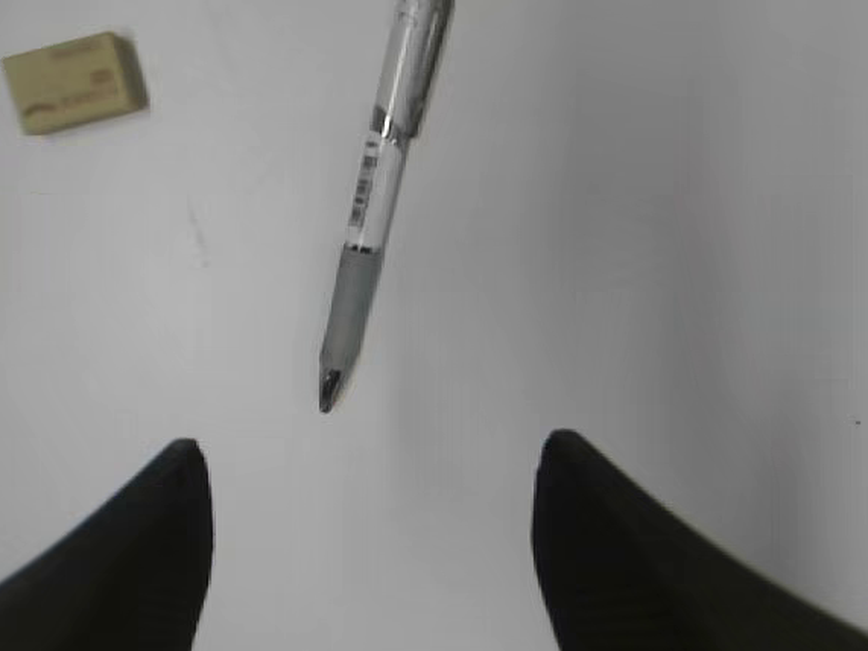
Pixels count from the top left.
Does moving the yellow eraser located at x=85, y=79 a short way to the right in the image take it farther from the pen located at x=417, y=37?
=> no
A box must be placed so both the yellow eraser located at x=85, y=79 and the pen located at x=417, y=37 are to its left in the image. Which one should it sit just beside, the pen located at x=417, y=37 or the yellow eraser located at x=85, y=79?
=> the pen
